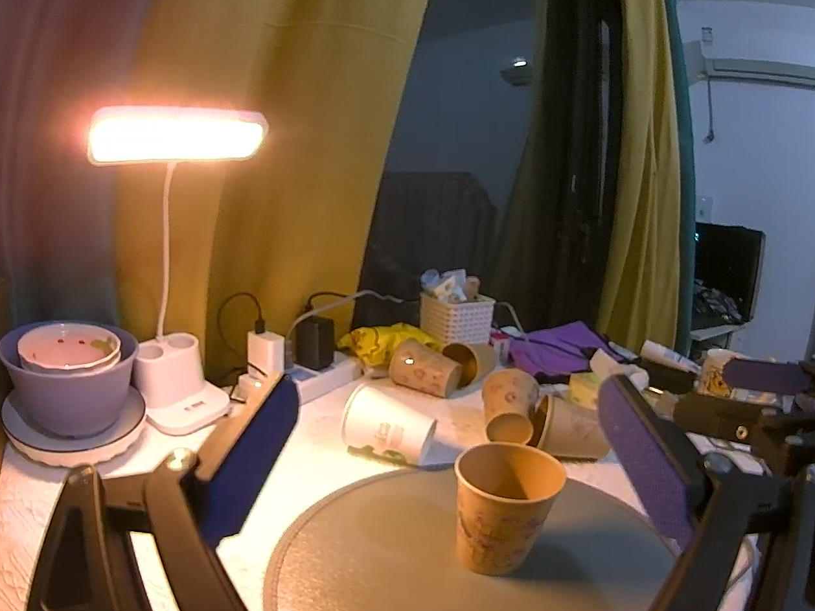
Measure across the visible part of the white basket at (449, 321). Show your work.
Physical size ≈ 12.1 cm
Edges: (420, 318), (492, 321)
Size in the image = sqrt((492 - 420)^2 + (321 - 318)^2) = 72 px
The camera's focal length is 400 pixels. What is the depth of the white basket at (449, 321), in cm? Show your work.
Distance from the camera = focal length * physical size / size in the image = 400 * 12.1 / 72 = 67.2 cm
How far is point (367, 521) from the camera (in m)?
0.267
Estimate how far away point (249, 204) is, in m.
0.452
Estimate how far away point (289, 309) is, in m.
0.501
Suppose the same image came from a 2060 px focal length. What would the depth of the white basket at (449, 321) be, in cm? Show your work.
Distance from the camera = focal length * physical size / size in the image = 2060 * 12.1 / 72 = 346.2 cm
